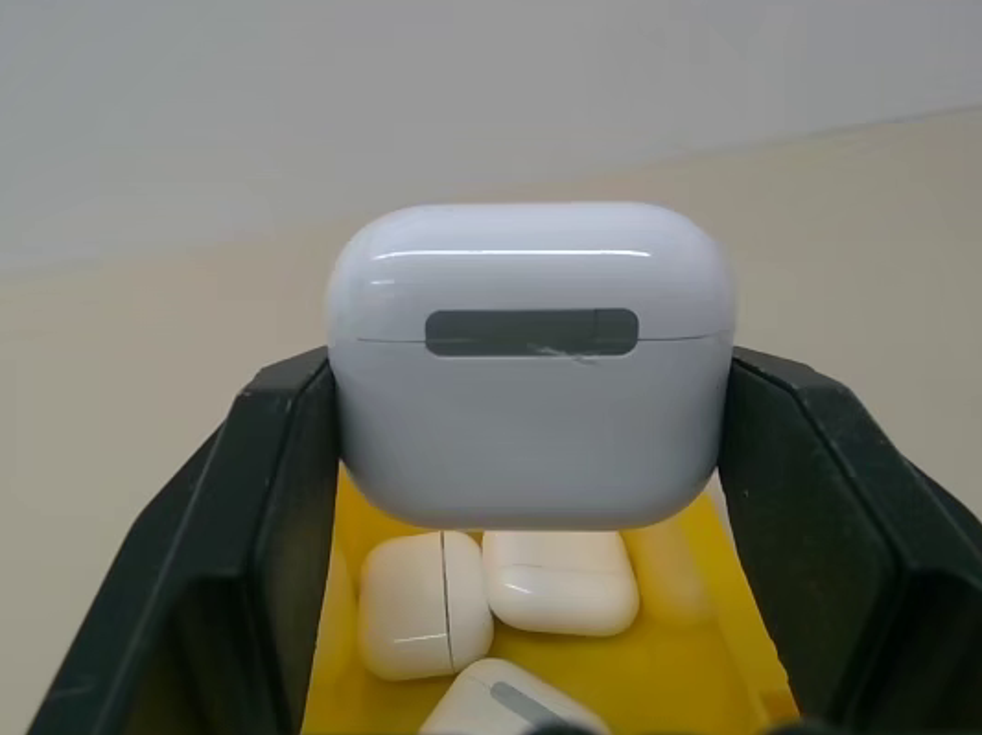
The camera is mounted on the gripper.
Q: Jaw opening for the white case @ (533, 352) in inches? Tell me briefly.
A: Maybe 2 in.
